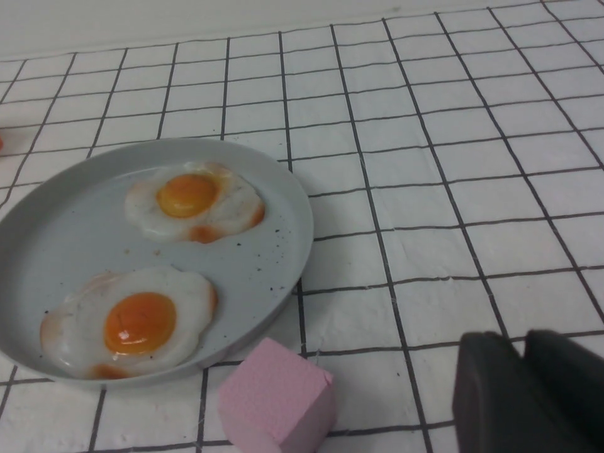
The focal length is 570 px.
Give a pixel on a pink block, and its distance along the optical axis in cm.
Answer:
(277, 397), 21.0 cm

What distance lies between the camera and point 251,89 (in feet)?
1.524

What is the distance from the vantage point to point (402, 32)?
1.667 feet

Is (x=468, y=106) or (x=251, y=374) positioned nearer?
(x=251, y=374)

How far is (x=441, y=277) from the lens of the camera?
30.0 cm

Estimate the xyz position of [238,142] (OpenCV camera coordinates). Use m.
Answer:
(-0.046, -0.061, 0.411)

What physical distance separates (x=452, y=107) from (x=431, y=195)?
99mm

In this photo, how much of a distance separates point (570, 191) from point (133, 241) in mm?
259

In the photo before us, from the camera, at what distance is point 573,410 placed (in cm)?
8.8

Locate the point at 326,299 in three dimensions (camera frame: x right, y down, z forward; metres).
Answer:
(0.013, 0.038, 0.295)

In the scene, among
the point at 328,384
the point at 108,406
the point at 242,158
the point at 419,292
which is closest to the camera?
the point at 328,384

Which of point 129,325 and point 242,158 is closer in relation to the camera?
point 129,325

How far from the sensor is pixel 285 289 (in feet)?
0.937

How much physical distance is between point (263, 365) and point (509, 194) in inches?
7.83

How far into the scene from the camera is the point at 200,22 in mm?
540

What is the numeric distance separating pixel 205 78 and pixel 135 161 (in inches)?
5.26

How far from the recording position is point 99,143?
42.6 cm

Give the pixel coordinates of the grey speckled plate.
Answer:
(58, 239)

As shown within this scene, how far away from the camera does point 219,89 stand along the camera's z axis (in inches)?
18.43
